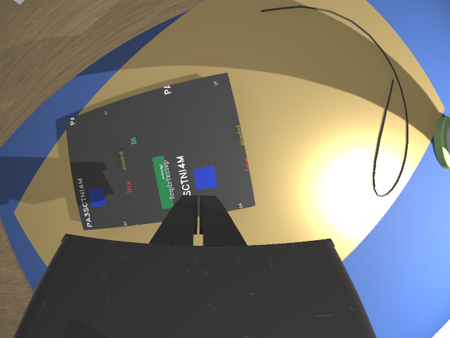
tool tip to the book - 9.8 cm
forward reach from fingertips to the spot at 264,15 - 18.5 cm
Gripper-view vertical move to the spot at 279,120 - up
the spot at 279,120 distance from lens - 22.2 cm
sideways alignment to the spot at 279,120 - 8.9 cm right
